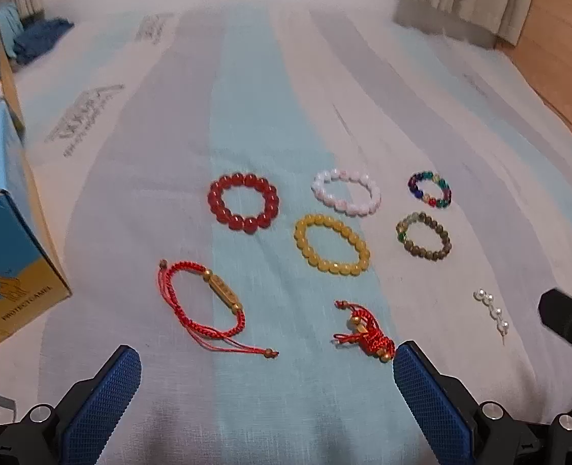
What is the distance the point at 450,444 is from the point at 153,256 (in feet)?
0.822

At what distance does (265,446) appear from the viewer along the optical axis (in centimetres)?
16.9

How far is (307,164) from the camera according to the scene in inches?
14.10

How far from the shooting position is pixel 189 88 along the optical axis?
19.50 inches

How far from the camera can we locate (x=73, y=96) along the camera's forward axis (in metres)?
0.483

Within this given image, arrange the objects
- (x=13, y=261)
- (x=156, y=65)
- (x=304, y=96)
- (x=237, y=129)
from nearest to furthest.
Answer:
1. (x=13, y=261)
2. (x=237, y=129)
3. (x=304, y=96)
4. (x=156, y=65)

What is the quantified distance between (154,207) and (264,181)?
0.116 metres

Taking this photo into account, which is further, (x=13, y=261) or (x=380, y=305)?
(x=380, y=305)

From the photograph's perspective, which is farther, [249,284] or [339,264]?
[339,264]

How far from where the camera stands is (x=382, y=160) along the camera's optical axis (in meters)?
0.387

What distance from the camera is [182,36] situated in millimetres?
743

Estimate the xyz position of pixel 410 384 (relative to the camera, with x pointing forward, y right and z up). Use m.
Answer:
(0.092, 0.044, -0.051)

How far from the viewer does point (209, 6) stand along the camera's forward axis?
91.1 cm

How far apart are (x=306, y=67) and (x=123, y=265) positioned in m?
0.573

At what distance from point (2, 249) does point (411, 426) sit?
0.314 m

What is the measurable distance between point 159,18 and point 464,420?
1.184 metres

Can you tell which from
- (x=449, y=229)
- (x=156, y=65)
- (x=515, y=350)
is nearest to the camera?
(x=515, y=350)

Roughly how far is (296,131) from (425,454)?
0.391 m

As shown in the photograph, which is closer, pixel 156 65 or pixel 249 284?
pixel 249 284

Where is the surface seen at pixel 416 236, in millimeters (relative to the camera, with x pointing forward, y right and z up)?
(305, 135, -2)

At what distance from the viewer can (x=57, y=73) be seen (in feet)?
1.922

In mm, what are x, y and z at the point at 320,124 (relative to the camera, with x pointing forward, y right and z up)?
(433, 51, 156)

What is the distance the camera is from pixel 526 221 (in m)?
0.362
